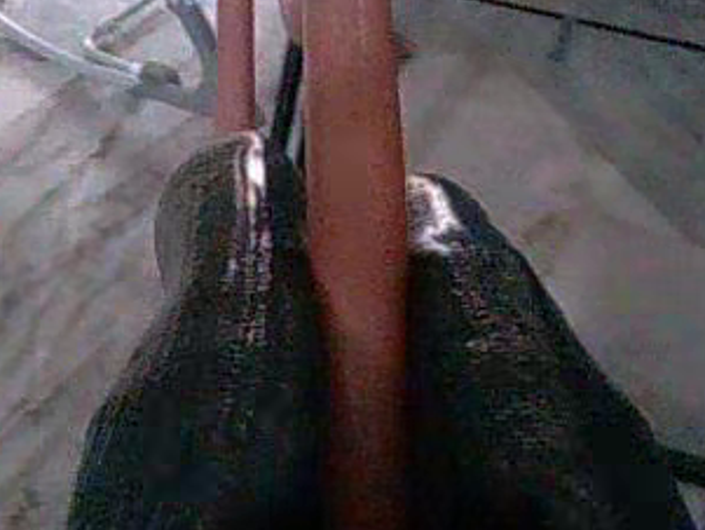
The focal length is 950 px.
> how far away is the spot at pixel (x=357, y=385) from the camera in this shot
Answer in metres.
approx. 0.068 m
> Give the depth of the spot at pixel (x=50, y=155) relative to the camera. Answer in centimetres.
approx. 103.0 cm
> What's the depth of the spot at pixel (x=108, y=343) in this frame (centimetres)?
approx. 89.4 cm
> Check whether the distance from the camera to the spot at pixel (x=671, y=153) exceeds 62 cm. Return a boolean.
true
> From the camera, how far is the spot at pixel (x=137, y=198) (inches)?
approx. 39.6 in
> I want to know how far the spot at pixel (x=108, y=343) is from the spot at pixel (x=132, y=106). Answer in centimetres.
approx. 32.6 cm
